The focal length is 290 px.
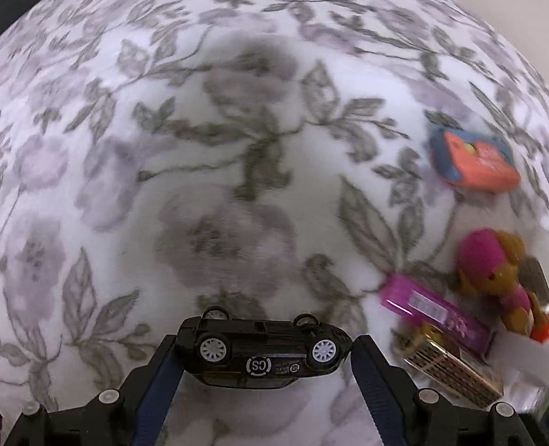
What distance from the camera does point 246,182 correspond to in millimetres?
154

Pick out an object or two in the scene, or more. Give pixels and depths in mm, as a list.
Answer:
- black toy car (261, 350): 98 mm
- floral cloth (219, 177): 155 mm

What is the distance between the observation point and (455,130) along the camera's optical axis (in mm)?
156

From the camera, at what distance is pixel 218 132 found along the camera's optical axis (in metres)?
0.16

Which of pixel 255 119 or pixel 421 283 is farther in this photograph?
pixel 255 119

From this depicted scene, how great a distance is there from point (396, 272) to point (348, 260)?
29 mm

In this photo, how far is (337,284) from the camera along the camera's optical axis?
142 mm

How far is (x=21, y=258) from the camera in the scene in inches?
5.33

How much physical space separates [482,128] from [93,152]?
0.28 meters

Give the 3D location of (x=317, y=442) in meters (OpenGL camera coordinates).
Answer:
(0.024, -0.115, -0.118)

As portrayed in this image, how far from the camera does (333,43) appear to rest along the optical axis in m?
0.19

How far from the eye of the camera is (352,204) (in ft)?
0.51

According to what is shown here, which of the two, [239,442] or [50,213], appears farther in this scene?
[50,213]

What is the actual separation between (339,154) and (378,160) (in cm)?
2.5

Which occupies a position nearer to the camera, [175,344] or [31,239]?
[175,344]

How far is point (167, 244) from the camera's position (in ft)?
0.47

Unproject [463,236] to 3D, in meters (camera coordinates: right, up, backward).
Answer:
(0.121, -0.004, -0.155)

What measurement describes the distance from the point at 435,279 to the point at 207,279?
0.419 ft
